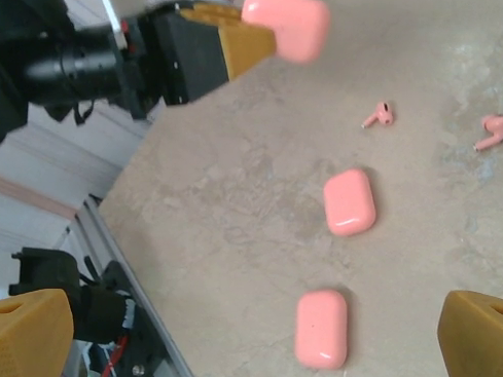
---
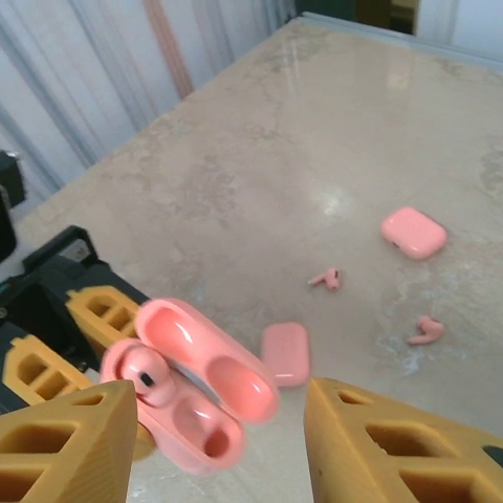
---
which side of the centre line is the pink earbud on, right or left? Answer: left
